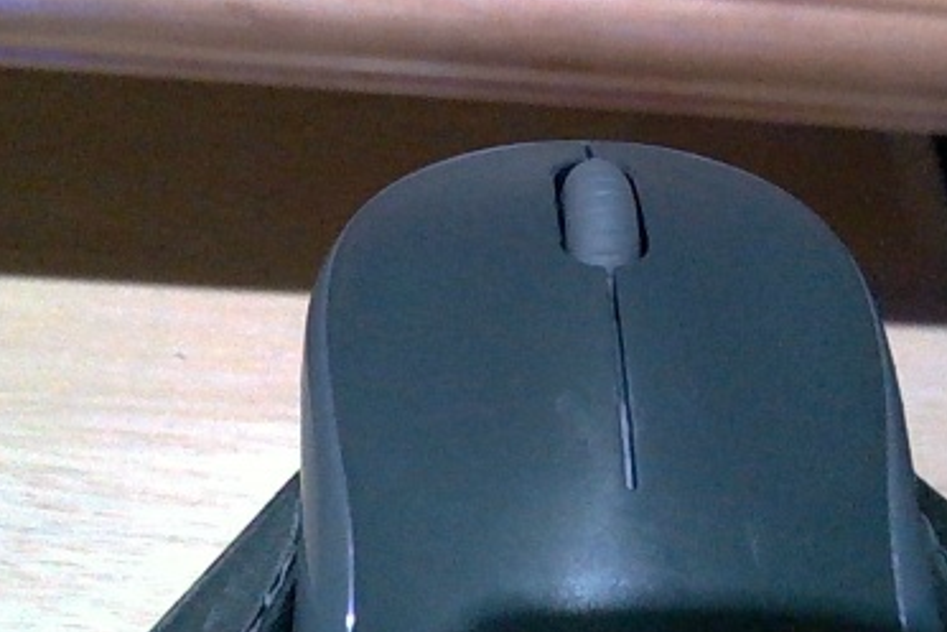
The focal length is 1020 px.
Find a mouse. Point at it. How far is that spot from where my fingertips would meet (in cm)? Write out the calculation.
Where the fingertips would meet: pixel (589, 505), depth ≈ 10.0 cm
Mouse: pixel (619, 615), depth ≈ 7.4 cm
Forward = object depth − fingertip depth = 7.4 − 10.0 = -2.6 cm
Right of the fingertips ≈ 0.0 cm
Down from the fingertips ≈ 0.2 cm
Distance = √(forward² + right² + down²) = √((-2.6)² + 0.0² + 0.2²) = 2.6 cm
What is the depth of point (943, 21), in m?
0.14
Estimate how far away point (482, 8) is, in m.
0.13
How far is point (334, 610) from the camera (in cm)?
7.6
